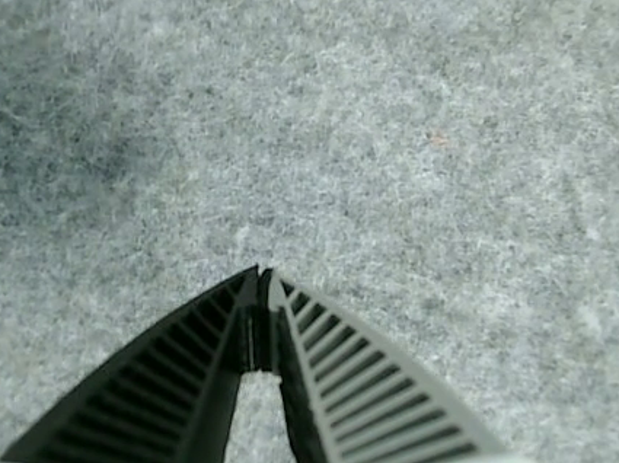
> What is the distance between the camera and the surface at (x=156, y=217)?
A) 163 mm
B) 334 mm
A
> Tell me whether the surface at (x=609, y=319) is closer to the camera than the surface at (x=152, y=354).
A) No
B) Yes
A
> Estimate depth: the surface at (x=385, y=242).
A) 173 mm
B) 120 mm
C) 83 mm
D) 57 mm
A
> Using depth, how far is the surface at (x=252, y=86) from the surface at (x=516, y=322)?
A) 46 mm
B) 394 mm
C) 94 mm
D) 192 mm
C
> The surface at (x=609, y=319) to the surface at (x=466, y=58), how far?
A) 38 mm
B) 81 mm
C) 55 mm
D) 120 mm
B
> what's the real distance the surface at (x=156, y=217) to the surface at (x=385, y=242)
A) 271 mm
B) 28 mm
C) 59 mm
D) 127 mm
C
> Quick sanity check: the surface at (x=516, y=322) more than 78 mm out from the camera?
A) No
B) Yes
B
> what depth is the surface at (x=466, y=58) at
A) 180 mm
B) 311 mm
A
